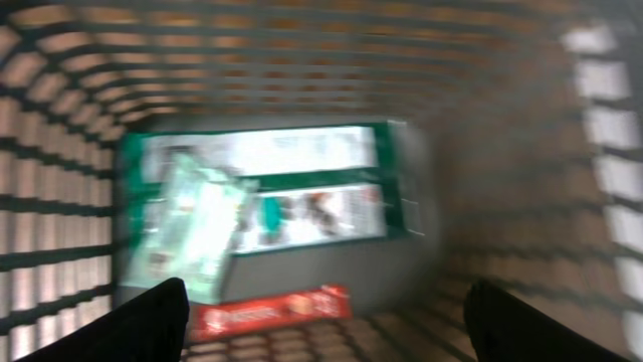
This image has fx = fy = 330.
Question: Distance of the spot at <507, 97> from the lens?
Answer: Maybe 28.1 cm.

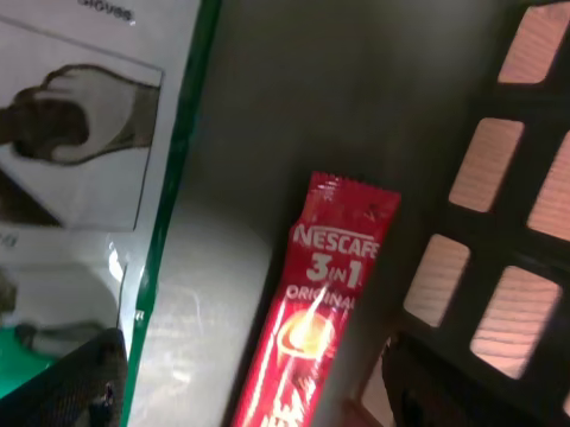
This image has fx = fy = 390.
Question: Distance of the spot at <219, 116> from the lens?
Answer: Maybe 10.0 cm.

